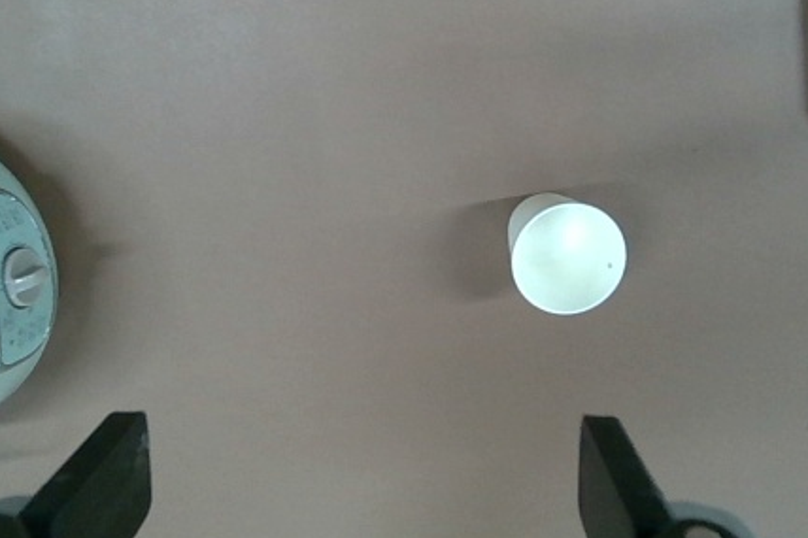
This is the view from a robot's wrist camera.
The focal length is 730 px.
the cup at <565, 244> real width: 7.7 centimeters
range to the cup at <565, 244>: 49.2 centimeters
